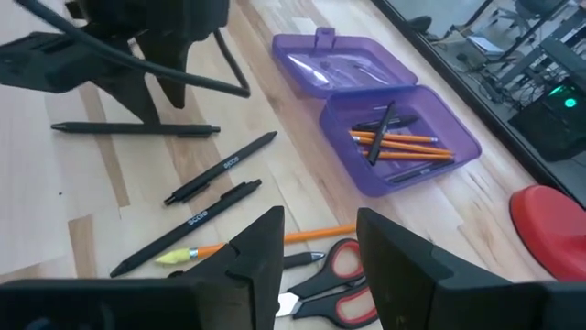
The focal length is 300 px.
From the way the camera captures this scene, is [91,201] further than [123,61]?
Yes

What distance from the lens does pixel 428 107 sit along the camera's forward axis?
18.37 inches

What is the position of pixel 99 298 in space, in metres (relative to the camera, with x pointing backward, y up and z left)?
(-0.035, -0.016, 0.023)

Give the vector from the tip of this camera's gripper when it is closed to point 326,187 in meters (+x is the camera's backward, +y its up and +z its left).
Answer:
(-0.222, -0.003, -0.024)

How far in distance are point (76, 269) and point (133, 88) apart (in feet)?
0.457

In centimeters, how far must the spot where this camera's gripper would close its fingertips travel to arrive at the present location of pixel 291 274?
17.2

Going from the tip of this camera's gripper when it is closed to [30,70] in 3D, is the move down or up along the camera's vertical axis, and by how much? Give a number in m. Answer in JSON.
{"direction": "up", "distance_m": 0.072}

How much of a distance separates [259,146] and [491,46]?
3549 mm

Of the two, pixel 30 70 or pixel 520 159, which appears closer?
pixel 30 70

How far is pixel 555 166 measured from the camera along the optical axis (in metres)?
2.334

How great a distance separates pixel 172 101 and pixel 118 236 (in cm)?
13.7

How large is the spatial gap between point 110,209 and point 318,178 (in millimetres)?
201

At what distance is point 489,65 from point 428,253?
135.98 inches

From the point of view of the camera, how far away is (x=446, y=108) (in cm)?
45.0

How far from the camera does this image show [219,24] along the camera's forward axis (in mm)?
221

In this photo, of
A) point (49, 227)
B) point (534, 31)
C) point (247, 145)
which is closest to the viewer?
point (49, 227)

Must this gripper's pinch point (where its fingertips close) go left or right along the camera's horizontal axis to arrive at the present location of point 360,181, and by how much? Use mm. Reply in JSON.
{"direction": "right", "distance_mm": 63}

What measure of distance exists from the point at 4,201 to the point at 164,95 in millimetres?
164

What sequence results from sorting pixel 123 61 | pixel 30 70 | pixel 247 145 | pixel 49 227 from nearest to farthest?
pixel 30 70 < pixel 123 61 < pixel 49 227 < pixel 247 145

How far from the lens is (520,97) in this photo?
265.4cm

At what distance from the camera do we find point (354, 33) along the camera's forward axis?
0.563 m

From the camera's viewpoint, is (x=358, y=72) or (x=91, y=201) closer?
(x=91, y=201)

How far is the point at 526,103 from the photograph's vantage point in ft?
8.462

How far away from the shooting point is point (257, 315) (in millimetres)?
64

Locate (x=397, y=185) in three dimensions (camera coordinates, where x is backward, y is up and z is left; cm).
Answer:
(-31.4, -1.9, -10.8)

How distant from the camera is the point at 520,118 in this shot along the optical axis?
244.7 centimetres

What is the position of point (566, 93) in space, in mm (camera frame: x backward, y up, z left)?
(-2223, 562, -2042)
